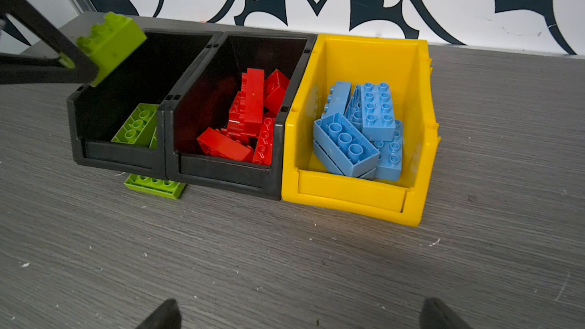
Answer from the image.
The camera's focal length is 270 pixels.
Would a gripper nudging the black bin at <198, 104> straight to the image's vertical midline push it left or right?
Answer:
Right.
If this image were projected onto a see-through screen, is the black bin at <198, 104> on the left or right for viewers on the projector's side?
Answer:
Left.
